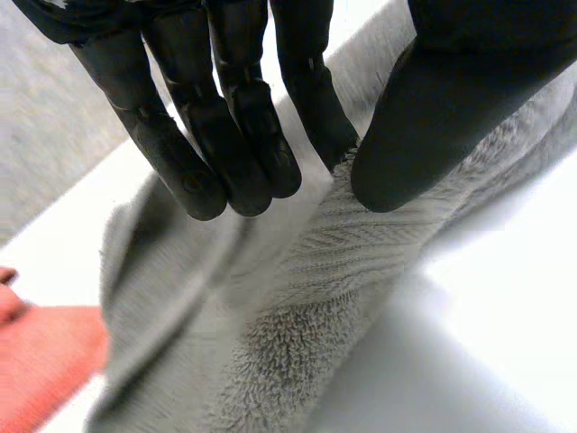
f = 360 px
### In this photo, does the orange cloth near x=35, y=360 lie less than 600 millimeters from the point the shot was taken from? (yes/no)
Yes

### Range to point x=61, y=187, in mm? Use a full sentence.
Relative to the camera, point x=61, y=187 sits at a depth of 556 millimeters.

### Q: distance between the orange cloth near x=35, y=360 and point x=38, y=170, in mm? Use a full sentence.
From the orange cloth near x=35, y=360 to point x=38, y=170 it is 387 millimeters.

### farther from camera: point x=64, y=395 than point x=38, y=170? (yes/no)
No

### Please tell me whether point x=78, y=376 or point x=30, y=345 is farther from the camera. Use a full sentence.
Given point x=78, y=376 and point x=30, y=345, the farther one from the lens is point x=30, y=345.

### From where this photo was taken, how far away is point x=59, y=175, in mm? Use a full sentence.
Point x=59, y=175 is at a depth of 551 millimeters.

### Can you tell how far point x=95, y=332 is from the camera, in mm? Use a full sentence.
The photo places point x=95, y=332 at a depth of 239 millimeters.

